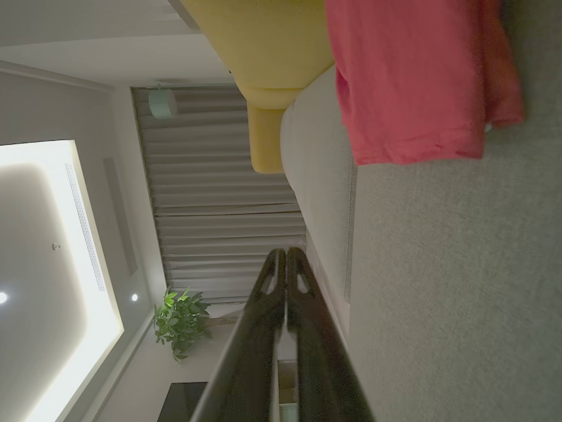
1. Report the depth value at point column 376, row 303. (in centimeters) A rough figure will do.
It's roughly 29 centimeters from the lens.
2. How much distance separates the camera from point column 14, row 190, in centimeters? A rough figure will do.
Somewhere near 223 centimeters.
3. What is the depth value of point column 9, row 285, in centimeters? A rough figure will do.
Approximately 214 centimeters.
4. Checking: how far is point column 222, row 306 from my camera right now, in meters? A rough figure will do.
Depth: 4.12 meters.
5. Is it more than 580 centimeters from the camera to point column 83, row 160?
Nope.
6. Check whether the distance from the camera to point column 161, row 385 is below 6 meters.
Yep.
